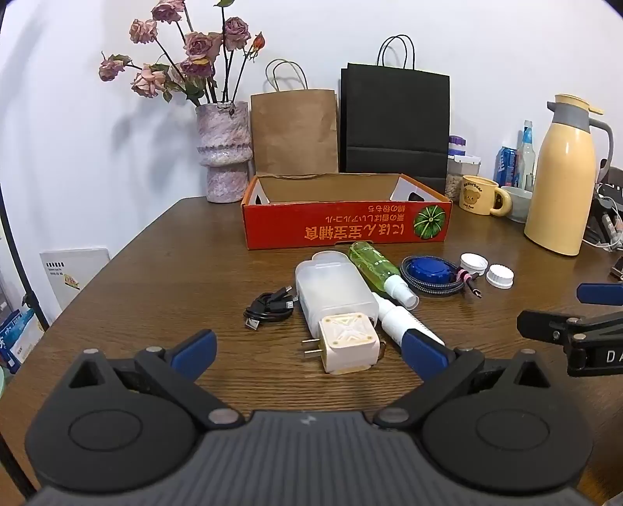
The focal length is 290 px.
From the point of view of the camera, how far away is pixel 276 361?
238 millimetres

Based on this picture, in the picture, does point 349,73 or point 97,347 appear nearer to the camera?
point 97,347

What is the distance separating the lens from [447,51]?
1.922ft

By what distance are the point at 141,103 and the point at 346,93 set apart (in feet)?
1.855

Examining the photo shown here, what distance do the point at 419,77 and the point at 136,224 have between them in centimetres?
89.5

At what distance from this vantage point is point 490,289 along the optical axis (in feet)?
1.066

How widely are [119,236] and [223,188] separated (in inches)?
18.36

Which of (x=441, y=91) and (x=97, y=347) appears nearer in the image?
(x=97, y=347)

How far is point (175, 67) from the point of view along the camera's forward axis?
0.493 m

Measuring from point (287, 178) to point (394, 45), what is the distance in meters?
0.476

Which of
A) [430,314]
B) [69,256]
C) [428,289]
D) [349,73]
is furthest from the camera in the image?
[69,256]

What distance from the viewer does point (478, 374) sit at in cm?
7.2

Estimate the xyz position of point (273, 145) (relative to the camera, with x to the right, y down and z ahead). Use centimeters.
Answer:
(-8.9, -27.5, 66.0)

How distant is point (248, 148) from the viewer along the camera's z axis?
2.101 ft

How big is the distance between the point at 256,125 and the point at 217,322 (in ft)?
1.774

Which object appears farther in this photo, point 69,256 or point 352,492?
point 69,256

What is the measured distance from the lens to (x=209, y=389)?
20.6 centimetres

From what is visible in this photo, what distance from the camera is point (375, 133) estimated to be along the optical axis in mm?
603

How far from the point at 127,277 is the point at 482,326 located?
463 millimetres

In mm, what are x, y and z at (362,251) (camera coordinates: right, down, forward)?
(65, -11, 356)

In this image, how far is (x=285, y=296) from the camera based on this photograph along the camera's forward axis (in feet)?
0.990

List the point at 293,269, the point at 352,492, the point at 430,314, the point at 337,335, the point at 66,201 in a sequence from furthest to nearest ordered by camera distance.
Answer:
the point at 66,201 > the point at 293,269 > the point at 430,314 > the point at 337,335 > the point at 352,492

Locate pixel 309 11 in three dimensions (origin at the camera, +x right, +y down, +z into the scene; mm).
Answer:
(-1, -640, 543)
